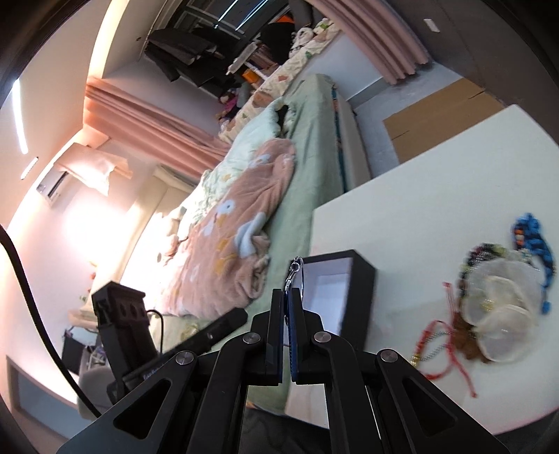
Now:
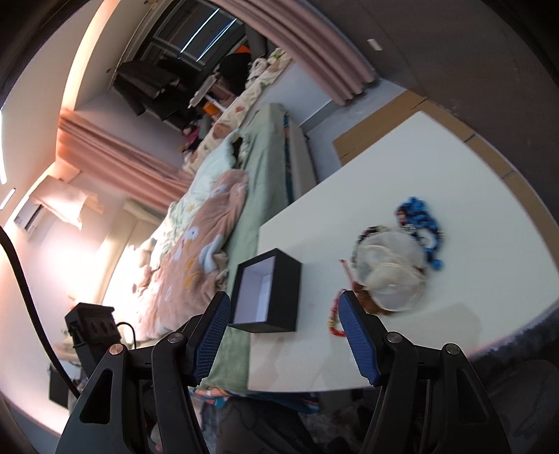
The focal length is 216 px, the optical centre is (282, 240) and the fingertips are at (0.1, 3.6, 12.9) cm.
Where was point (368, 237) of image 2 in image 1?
[485, 260]
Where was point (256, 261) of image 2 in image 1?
[323, 258]
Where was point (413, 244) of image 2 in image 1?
[535, 280]
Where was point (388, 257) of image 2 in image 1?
[512, 295]
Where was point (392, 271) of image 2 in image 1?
[513, 315]
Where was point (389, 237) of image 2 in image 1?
[515, 268]
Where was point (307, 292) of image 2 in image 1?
[380, 308]
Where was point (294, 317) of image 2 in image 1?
[363, 337]
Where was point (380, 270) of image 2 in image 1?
[501, 312]
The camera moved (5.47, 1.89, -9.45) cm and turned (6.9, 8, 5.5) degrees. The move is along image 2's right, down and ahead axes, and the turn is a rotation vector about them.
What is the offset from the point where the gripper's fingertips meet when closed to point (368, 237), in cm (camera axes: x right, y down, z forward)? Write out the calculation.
In image 1: (485, 260)
Lens distortion: too large to triangulate
Depth by eye ≈ 24.1 cm
Right of the camera ≈ 10.2 cm
Down from the camera ≈ -0.3 cm
Offset = (right, down, depth) - fingertips = (10.2, -0.3, 24.1) - (0.1, 3.6, 12.9) = (10.1, -3.9, 11.2) cm
Between the fingers? no
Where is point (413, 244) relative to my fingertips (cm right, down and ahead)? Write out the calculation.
In image 1: (535, 280)
Lens distortion: too large to triangulate
Depth by eye ≈ 18.6 cm
Right of the camera ≈ 12.9 cm
Down from the camera ≈ 0.4 cm
Offset = (right, down, depth) - fingertips = (12.9, 0.4, 18.6) - (0.1, 3.6, 12.9) = (12.8, -3.2, 5.7) cm
Between the fingers? no
